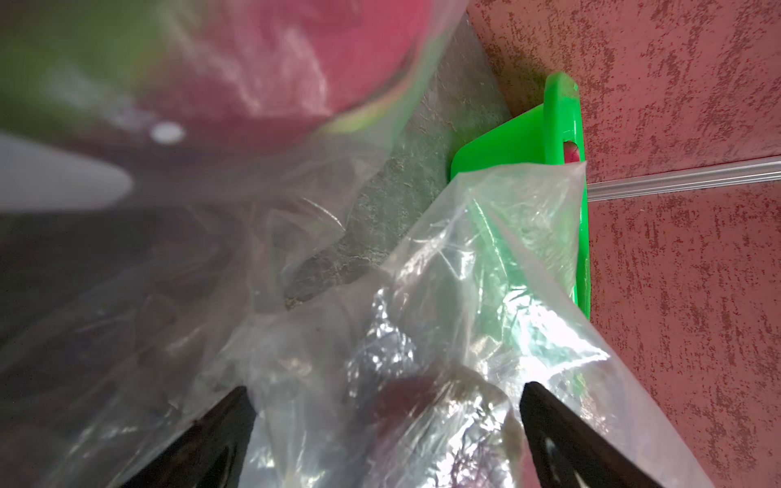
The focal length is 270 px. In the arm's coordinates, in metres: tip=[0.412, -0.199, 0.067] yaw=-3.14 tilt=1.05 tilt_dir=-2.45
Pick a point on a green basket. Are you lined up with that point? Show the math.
Green basket: pixel (527, 139)
Where the gripper would land if lowered vertically: (295, 366)
Offset right in the image ≈ 0.132 m
Offset up in the image ≈ 0.132 m
Image right, in the arm's axes = (cos(yaw), sin(yaw)) = (cos(-3.14), sin(-3.14)) = (-1.000, -0.002)
Image up, in the arm's axes = (-sin(yaw), cos(yaw)) = (0.002, -1.000)
Move = offset right · image right + offset up · image up = 0.132 · (-1.000, -0.002) + 0.132 · (0.002, -1.000) = (-0.132, -0.132) m
New position = tip + move = (0.412, -0.199) + (-0.132, -0.132) = (0.280, -0.331) m
Length of the move = √((-0.132)² + (-0.132)²) = 0.187 m
Lined up (within 0.02 m)? 0.187 ≥ 0.02, so no
